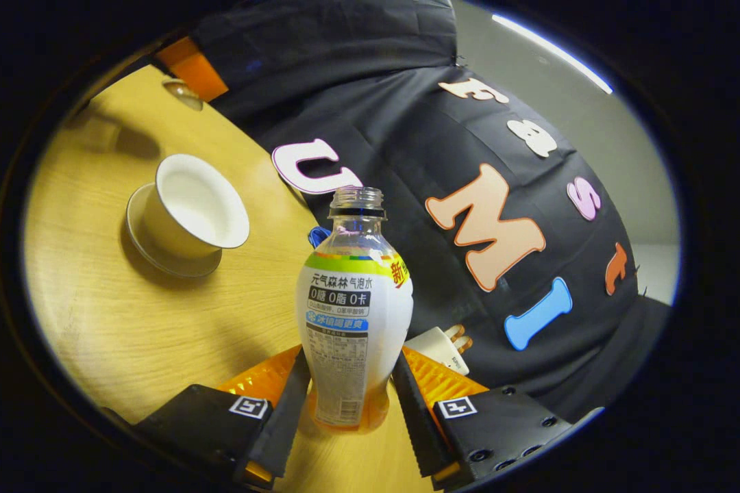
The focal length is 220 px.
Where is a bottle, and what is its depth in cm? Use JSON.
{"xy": [354, 300], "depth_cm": 9.1}
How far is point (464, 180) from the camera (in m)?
0.698
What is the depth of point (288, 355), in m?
0.119
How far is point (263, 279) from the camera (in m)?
0.303
